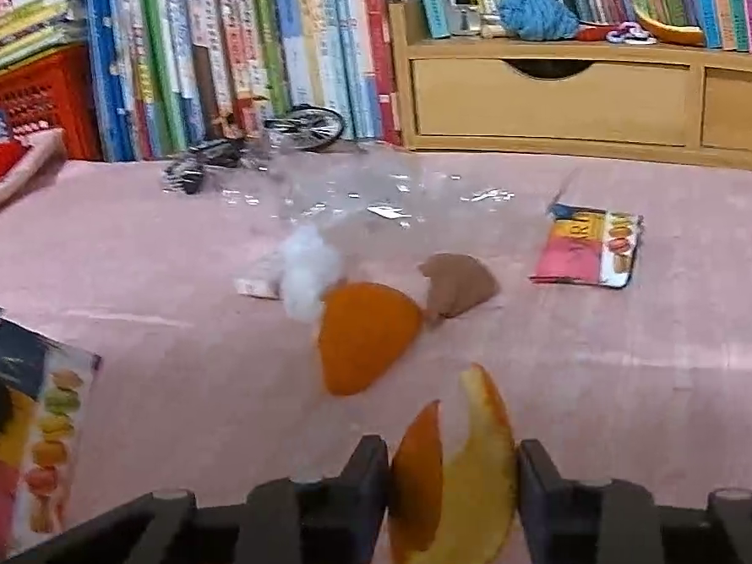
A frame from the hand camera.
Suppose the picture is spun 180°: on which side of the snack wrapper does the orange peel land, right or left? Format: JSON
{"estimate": "left"}
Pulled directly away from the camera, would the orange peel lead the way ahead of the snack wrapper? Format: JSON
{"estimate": "yes"}
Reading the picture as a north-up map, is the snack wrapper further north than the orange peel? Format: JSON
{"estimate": "no"}
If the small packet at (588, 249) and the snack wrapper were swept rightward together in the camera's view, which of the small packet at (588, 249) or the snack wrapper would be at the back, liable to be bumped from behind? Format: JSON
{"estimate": "the snack wrapper"}
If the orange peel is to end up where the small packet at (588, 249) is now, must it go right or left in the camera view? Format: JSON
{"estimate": "right"}
